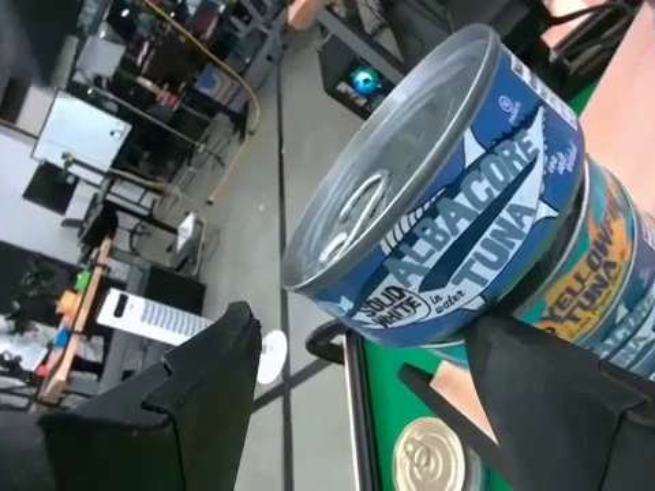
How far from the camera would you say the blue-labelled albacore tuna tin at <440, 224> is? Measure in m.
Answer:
0.096 m
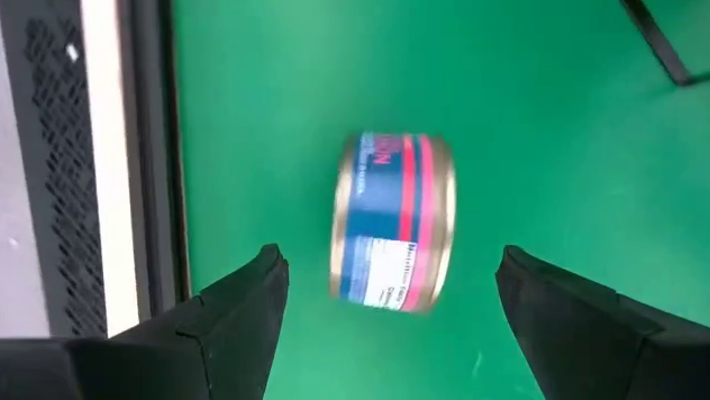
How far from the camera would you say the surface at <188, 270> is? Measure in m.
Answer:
0.206 m
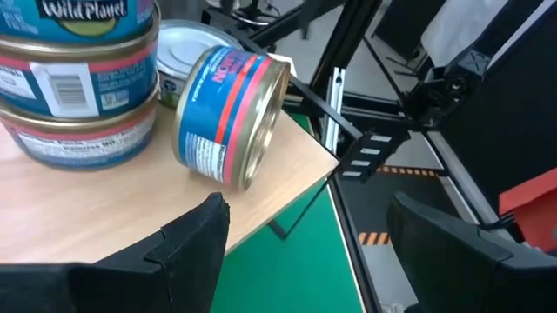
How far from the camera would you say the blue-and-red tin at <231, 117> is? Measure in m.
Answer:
0.147 m
